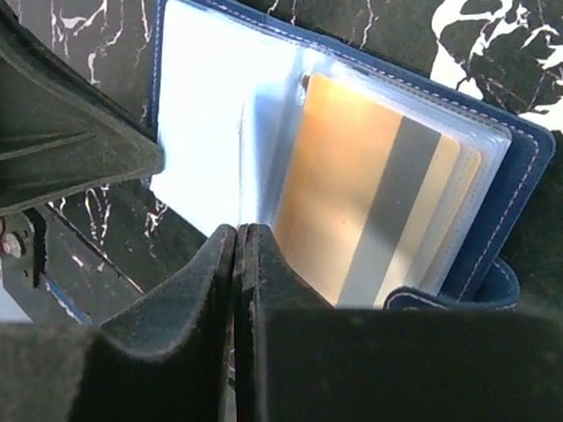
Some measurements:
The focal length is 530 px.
nearer of the surface at 253,127 and the surface at 556,155:
The surface at 556,155
extra depth of the surface at 162,202 over the surface at 157,4:
4.7 centimetres
the surface at 455,88 / the surface at 556,155 distance:
3.3 centimetres
depth at the surface at 455,88:
15.4 centimetres
